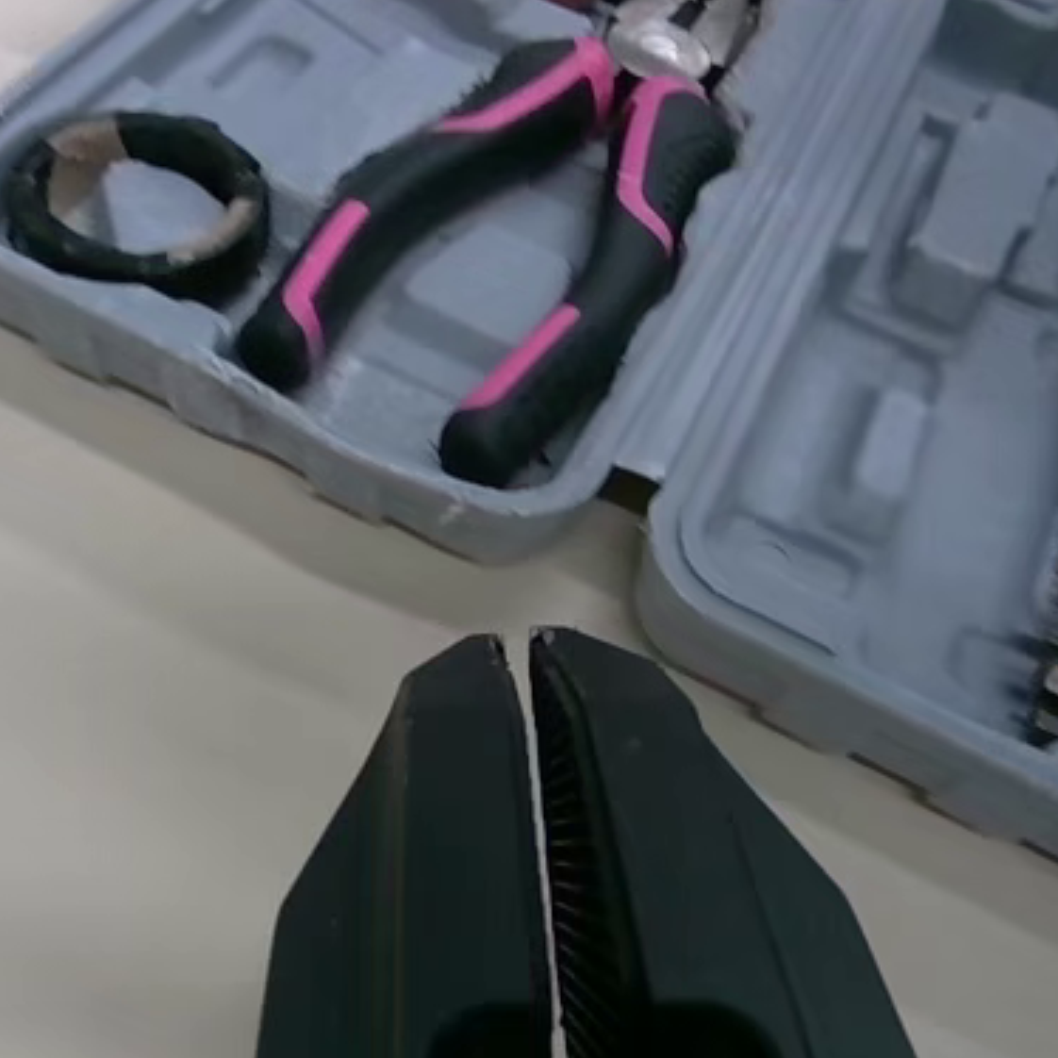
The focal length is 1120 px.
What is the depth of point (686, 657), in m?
0.16
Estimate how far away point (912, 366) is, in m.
0.19
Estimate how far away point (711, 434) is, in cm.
16.6
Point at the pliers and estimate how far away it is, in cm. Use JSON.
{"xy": [649, 77], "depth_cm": 21.4}
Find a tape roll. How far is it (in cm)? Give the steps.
Location: (63, 165)
Edges: (12, 170), (267, 225)
Apparent size = sqrt((267 - 12)^2 + (225 - 170)^2) = 261 px
Real size: about 4.3 cm
Distance = focal length * real size / apparent size = 1120 * 4.3 / 261 = 18.5 cm
